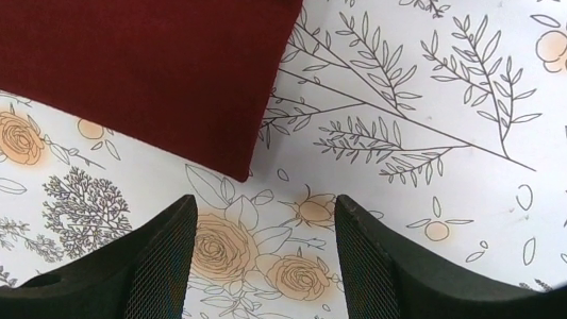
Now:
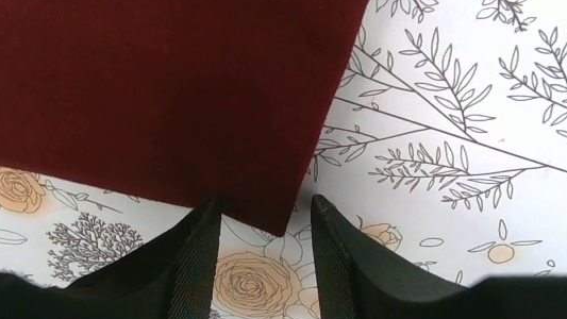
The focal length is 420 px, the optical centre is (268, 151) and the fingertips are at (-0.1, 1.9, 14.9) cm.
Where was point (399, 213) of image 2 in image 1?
[342, 184]
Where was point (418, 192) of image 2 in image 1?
[358, 165]
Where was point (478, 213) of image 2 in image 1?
[413, 188]
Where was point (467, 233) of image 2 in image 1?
[404, 208]
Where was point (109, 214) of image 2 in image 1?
[94, 169]
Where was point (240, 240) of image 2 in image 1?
[204, 202]
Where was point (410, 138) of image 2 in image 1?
[348, 112]
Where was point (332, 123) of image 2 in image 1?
[281, 94]
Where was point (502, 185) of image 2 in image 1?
[433, 162]
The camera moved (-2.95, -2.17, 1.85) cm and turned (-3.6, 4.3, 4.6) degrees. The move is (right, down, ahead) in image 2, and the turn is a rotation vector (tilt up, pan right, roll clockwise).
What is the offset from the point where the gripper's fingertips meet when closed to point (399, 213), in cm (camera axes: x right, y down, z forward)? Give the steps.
Match in image 1: (342, 184)
Lens distortion: small
Without the rotation = (342, 184) rotated by (3.6, -4.3, -4.6) degrees = (311, 153)
Parallax in x = 311 - 399 = -88 px
Pixels from centre = 311 - 268 = 43 px
Depth = (focal length * move right - pixels from centre * move ahead) / parallax = (420 * (-2.95) - 43 * 1.85) / (-88) = (-1239 - 79.55) / (-88) = -1318.55 / (-88) = 15.0 cm
Right of the camera = (x - centre x) * depth / focal length = (399 - 268) * 15.0 / 420 = 4.7 cm
Down from the camera = (y - centre y) * depth / focal length = (213 - 151) * 15.0 / 420 = 2.2 cm
Offset = (right, down, depth) - fingertips = (4.7, 2.2, 15.0) - (-0.1, 1.9, 14.9) = (4.8, 0.3, 0.1) cm
Between the fingers? maybe
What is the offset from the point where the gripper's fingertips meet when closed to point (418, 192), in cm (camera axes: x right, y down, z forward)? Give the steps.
Match in image 1: (358, 165)
Lens distortion: small
Without the rotation = (358, 165) rotated by (3.6, -4.3, -4.6) degrees = (325, 133)
Parallax in x = 325 - 418 = -93 px
Pixels from centre = 325 - 268 = 57 px
Depth = (focal length * move right - pixels from centre * move ahead) / parallax = (420 * (-2.95) - 57 * 1.85) / (-93) = (-1239 - 105.45) / (-93) = -1344.45 / (-93) = 14.5 cm
Right of the camera = (x - centre x) * depth / focal length = (418 - 268) * 14.5 / 420 = 5.2 cm
Down from the camera = (y - centre y) * depth / focal length = (192 - 151) * 14.5 / 420 = 1.4 cm
Offset = (right, down, depth) - fingertips = (5.2, 1.4, 14.5) - (-0.1, 1.9, 14.9) = (5.3, -0.5, -0.4) cm
Between the fingers? no
